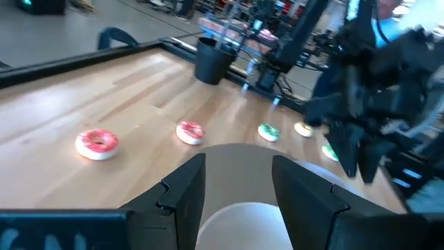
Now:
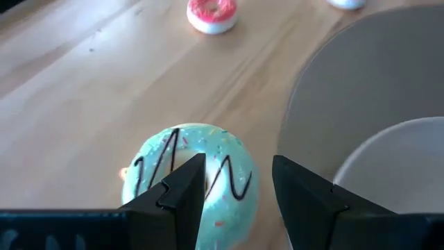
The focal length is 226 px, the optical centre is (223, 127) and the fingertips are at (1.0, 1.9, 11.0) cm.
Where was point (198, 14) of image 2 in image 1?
[87, 146]
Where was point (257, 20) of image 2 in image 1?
[134, 151]
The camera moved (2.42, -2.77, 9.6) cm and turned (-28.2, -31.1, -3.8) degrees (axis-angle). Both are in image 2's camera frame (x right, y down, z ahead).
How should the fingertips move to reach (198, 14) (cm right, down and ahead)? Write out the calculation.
Match in image 1: (87, 146)
Lens distortion: small
Corrected for the turn = (87, 146) rotated by (28.2, 31.1, 3.8) degrees = (223, 28)
Shift in x = 223 − 198 = 25 px
Pixels from centre = 223 − 223 = 0 px
Depth = (focal length × move right − pixels from centre × move ahead) / shift = (226 × 2.42 − 0 × 9.6) / 25 = (546.92 − 0) / 25 = 546.92 / 25 = 21.9 cm
Right of the camera = (x − centre x) × depth / focal length = (198 − 223) × 21.9 / 226 = -2.4 cm
Down from the camera = (y − centre y) × depth / focal length = (14 − 127) × 21.9 / 226 = -10.9 cm
From the fingertips = (right, down, depth) − fingertips = (-2.4, -10.9, 21.9) − (1.0, 1.9, 11.0) = (-3.4, -12.8, 10.9) cm
Is that point where the fingertips would close? no
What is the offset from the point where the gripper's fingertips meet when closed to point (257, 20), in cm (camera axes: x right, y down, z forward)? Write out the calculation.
Match in image 1: (134, 151)
Lens distortion: small, but the shift is too small to rely on once the turn is undone
Depth ≈ 23.9 cm
Right of the camera = (x − centre x) × depth / focal length = (257 − 223) × 23.9 / 226 = 3.6 cm
Down from the camera = (y − centre y) × depth / focal length = (20 − 127) × 23.9 / 226 = -11.3 cm
From the fingertips = (right, down, depth) − fingertips = (3.6, -11.3, 23.9) − (1.0, 1.9, 11.0) = (2.6, -13.2, 12.9) cm
Is that point where the fingertips would close? no
